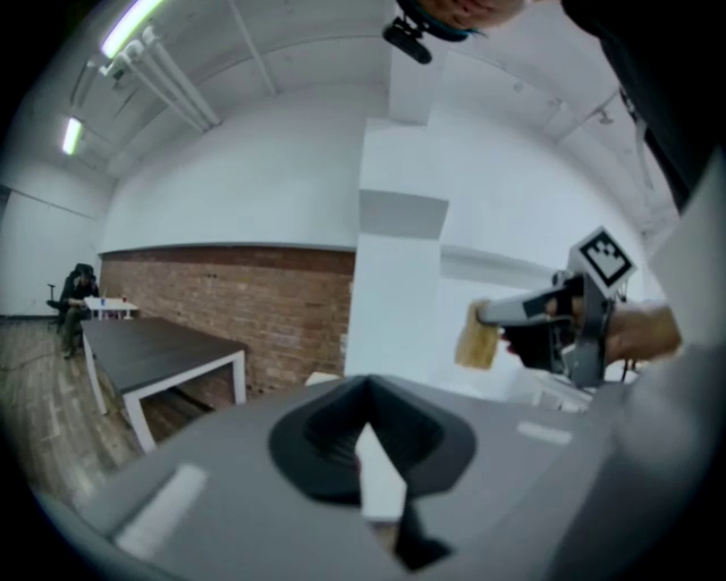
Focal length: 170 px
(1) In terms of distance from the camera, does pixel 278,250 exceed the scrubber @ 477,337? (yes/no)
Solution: Yes.
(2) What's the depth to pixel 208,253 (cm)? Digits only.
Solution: 102.6
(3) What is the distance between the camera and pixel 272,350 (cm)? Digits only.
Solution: 96.1
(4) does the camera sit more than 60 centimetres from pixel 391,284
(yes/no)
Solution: Yes.
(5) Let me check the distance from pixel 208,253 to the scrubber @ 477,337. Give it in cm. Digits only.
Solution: 160.5
